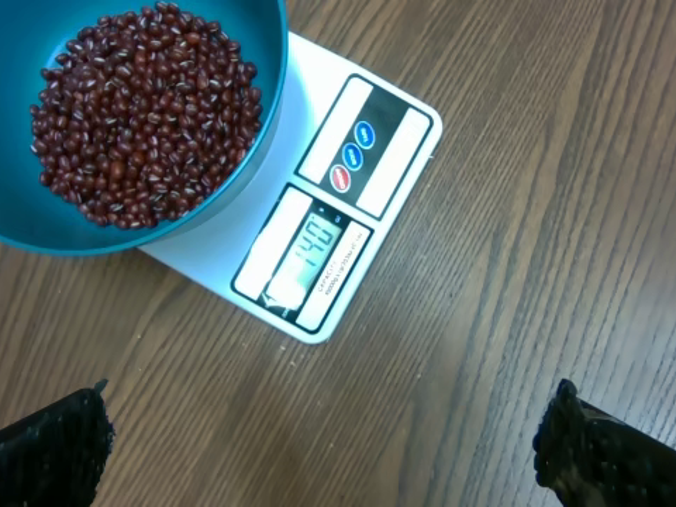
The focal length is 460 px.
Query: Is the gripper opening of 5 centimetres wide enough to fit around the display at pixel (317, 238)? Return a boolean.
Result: true
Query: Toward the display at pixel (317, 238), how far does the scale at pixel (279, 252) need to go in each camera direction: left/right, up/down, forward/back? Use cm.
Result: 2.1 centimetres to the right, then 0.8 centimetres up, then 0.0 centimetres forward
